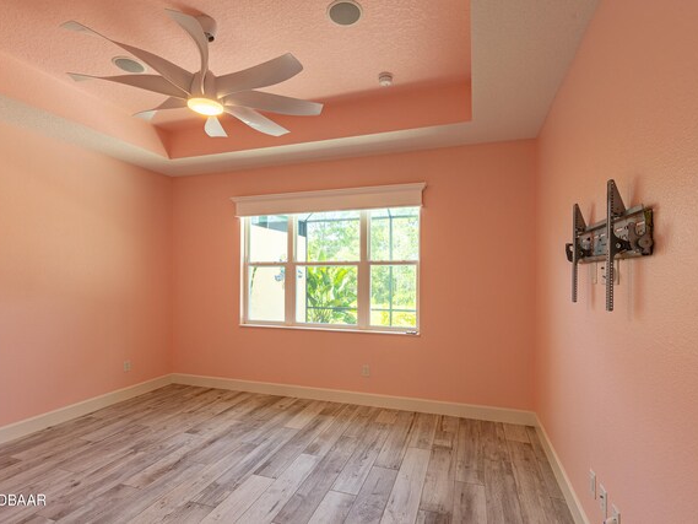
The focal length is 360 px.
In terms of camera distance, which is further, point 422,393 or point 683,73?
point 422,393

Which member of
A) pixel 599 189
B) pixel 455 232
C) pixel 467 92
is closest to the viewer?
pixel 599 189

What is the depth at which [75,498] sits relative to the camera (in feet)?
7.13

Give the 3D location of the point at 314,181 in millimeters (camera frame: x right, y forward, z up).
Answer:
(-389, 4034, 907)

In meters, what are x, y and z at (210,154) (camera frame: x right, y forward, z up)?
(-1.47, 3.77, 1.14)

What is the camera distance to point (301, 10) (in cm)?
210

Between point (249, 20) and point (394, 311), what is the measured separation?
9.27 feet

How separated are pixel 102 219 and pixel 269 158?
1.88m

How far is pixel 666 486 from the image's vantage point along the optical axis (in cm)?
113

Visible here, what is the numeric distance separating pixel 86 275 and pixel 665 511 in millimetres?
4430

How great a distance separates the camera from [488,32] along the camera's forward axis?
192 cm

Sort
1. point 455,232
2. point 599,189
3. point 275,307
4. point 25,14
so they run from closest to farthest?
1. point 599,189
2. point 25,14
3. point 455,232
4. point 275,307

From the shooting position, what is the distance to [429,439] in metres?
3.03

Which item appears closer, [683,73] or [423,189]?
[683,73]

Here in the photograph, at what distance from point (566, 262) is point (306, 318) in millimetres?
2728

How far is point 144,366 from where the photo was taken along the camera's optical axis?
4.21 meters

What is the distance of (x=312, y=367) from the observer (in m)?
4.03

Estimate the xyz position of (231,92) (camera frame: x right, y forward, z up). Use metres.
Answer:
(-0.71, 2.15, 1.02)

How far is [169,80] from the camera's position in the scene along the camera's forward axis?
6.59 feet

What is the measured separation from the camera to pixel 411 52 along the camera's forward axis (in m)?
2.52

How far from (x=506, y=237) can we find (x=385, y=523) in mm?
2551

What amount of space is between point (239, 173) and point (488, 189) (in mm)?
2828

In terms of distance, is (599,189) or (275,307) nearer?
(599,189)
